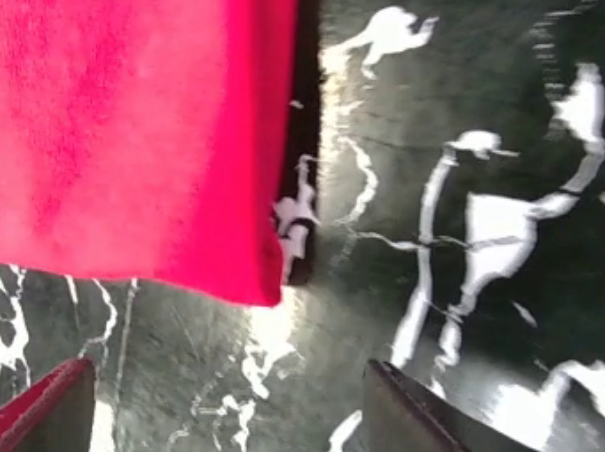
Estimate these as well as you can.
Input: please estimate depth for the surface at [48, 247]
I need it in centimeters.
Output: Around 17.8 cm.
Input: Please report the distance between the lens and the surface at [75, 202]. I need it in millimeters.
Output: Around 172 mm.
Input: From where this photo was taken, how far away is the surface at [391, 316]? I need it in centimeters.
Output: Around 16.7 cm.
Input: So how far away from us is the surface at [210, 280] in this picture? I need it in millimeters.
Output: Around 168 mm.
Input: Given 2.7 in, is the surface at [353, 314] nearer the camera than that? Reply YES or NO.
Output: NO.
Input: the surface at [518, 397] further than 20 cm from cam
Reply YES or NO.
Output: NO.
